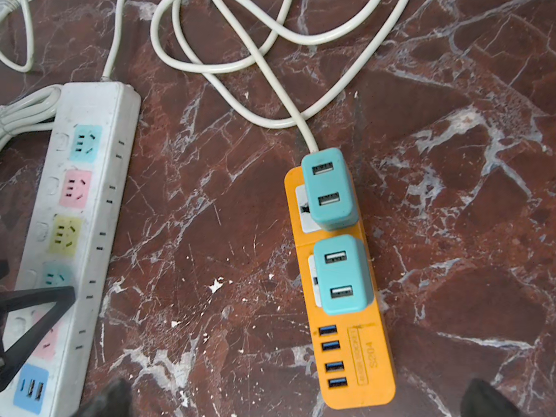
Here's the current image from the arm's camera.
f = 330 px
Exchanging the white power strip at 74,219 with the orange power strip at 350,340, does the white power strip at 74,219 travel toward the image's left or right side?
Right.
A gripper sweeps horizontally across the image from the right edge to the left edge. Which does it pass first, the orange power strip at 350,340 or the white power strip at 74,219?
The orange power strip.
